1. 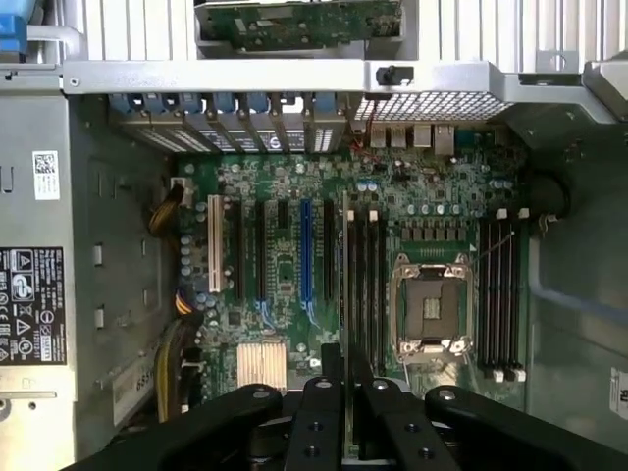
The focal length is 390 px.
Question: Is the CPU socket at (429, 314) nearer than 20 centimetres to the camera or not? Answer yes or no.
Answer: No.

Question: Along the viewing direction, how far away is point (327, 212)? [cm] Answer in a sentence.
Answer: The camera is separated from point (327, 212) by 34.7 centimetres.

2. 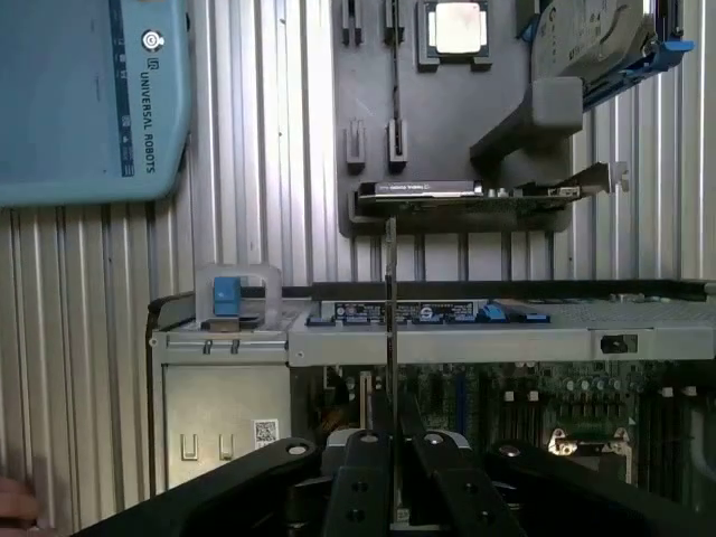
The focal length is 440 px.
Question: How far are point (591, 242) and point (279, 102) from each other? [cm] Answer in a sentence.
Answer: The real-world distance between point (591, 242) and point (279, 102) is approximately 31.0 centimetres.

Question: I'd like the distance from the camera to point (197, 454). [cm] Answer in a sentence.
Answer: The image puts point (197, 454) at a depth of 22.9 centimetres.

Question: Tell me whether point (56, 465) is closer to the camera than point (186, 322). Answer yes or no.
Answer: No.

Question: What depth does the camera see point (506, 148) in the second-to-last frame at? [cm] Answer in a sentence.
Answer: The camera sees point (506, 148) in the second-to-last frame at a depth of 35.3 centimetres.

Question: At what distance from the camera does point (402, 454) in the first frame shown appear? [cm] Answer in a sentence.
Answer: The image puts point (402, 454) in the first frame shown at a depth of 7.4 centimetres.

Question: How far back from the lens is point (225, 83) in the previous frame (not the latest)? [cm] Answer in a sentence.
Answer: The distance between the lens and point (225, 83) in the previous frame (not the latest) is 19.8 centimetres.

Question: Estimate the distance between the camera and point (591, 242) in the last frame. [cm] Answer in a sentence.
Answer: Point (591, 242) in the last frame has a depth from the camera of 40.1 centimetres.

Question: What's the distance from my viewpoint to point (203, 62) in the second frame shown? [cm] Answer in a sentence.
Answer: Looking through the camera, point (203, 62) in the second frame shown is about 38.7 centimetres away.

